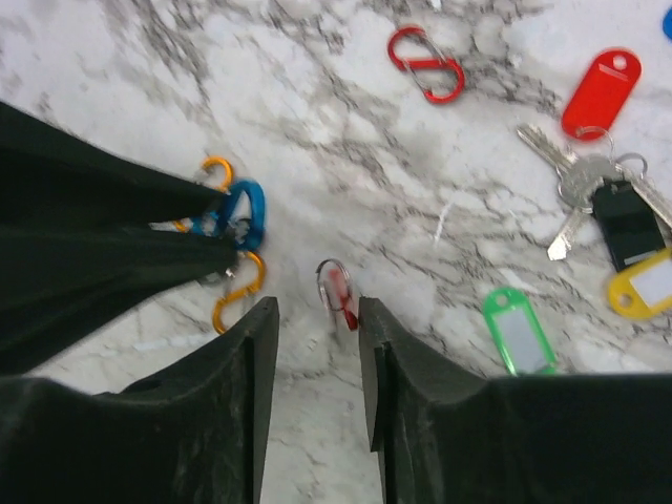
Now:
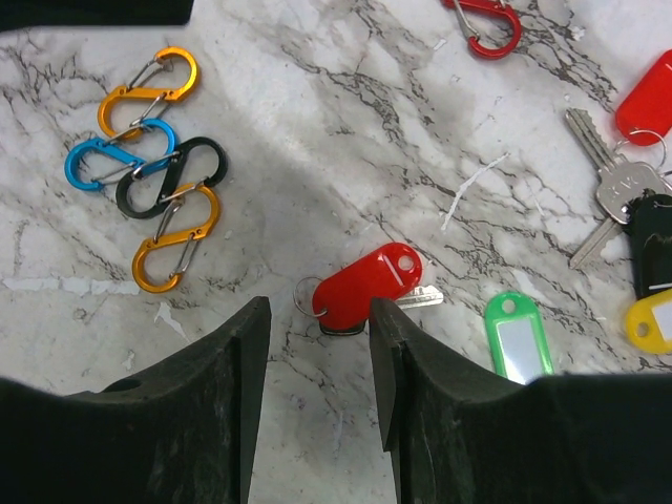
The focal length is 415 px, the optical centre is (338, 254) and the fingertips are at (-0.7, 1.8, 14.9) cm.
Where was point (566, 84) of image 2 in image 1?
[514, 106]
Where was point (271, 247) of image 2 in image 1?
[306, 288]
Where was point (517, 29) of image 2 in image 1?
[460, 74]
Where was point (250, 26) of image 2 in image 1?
[260, 126]
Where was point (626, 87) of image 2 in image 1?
[568, 94]
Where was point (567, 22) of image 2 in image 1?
[505, 54]
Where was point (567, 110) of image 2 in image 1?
[519, 127]
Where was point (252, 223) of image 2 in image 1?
[289, 272]
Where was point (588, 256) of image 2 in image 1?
[564, 245]
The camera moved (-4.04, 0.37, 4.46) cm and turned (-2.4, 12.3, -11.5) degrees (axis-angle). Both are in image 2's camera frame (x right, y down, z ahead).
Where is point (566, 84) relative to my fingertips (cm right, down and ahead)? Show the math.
Match in image 1: (514, 106)
Lens distortion: small
Without the rotation = (514, 106) rotated by (2.4, -12.3, 11.5) degrees = (444, 125)
Parallax in x = 444 − 566 = -122 px
Pixels from centre = 444 − 338 = 106 px
Depth = (focal length × move right − pixels from centre × move ahead) ÷ parallax = (415 × (-4.04) − 106 × 4.46) ÷ (-122) = (-1676.6 − 472.76) ÷ (-122) = -2149.36 ÷ (-122) = 17.6 cm
Right of the camera ≈ 9.8 cm
Down from the camera ≈ -7.3 cm
From the fingertips = (right, down, depth) − fingertips = (9.8, -7.3, 17.6) − (-0.7, 1.8, 14.9) = (10.5, -9.1, 2.7) cm
Between the fingers? no
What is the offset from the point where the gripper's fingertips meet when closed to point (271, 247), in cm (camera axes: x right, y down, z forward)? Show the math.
Match in image 1: (306, 288)
Lens distortion: small
Without the rotation = (306, 288) rotated by (2.4, -12.3, 11.5) degrees = (209, 255)
Parallax in x = 209 − 271 = -62 px
Pixels from centre = 209 − 338 = -129 px
Depth = (focal length × move right − pixels from centre × move ahead) ÷ parallax = (415 × (-4.04) − (-129) × 4.46) ÷ (-62) = (-1676.6 − (-575.34)) ÷ (-62) = -1101.26 ÷ (-62) = 17.8 cm
Right of the camera = (x − centre x) × depth ÷ focal length = (271 − 338) × 17.8 ÷ 415 = -2.9 cm
Down from the camera = (y − centre y) × depth ÷ focal length = (247 − 254) × 17.8 ÷ 415 = -0.3 cm
From the fingertips = (right, down, depth) − fingertips = (-2.9, -0.3, 17.8) − (-0.7, 1.8, 14.9) = (-2.2, -2.1, 2.9) cm
Between the fingers? no
